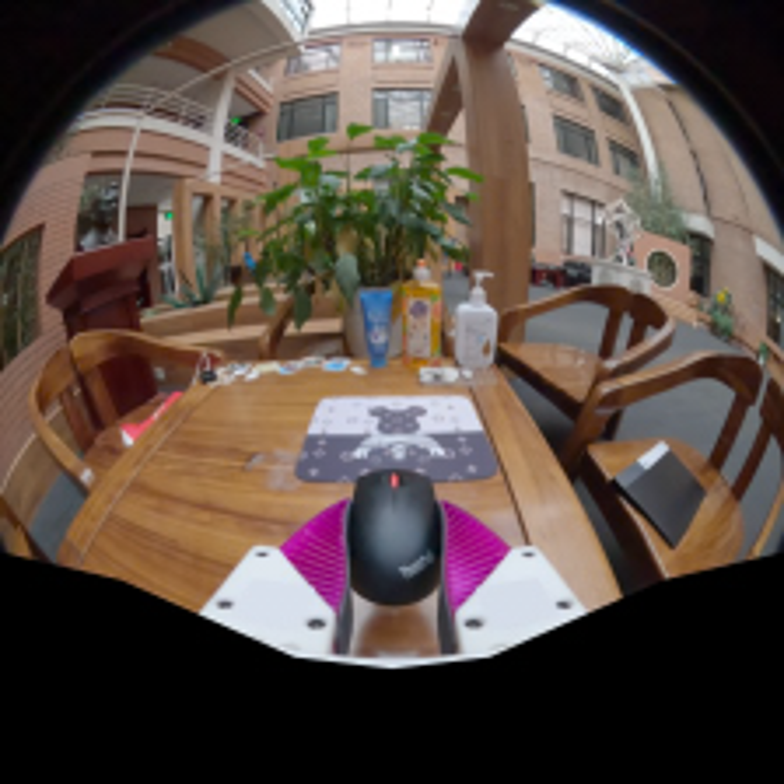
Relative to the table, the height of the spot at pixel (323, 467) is 0.000 m.
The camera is 0.254 m above the table.
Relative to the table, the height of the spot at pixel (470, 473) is 0.000 m.
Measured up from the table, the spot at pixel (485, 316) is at 0.113 m.
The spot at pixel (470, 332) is 0.079 m above the table.
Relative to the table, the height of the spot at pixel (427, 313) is 0.116 m.
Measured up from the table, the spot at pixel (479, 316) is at 0.112 m.
